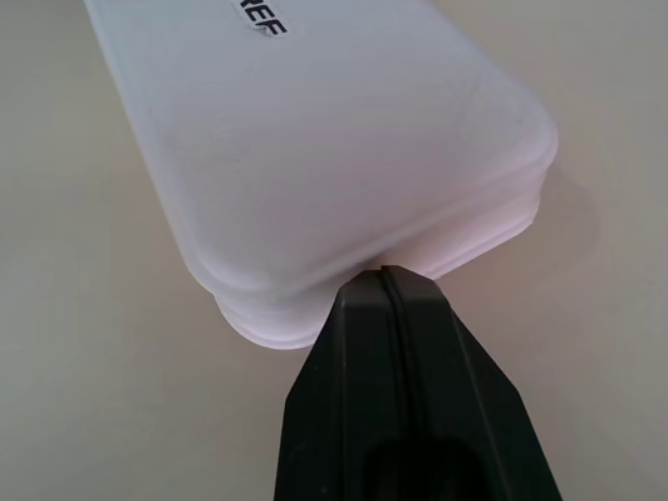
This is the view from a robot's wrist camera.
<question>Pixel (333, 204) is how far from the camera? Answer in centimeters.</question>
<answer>Depth: 9.2 centimeters.</answer>
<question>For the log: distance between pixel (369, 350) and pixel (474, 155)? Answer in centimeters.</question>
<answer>approx 5.0 centimeters</answer>
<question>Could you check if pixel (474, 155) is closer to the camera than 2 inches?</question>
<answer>Nope.</answer>
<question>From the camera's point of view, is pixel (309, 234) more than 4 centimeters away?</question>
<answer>Yep.</answer>
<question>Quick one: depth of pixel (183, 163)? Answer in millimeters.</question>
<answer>Approximately 98 millimeters.</answer>
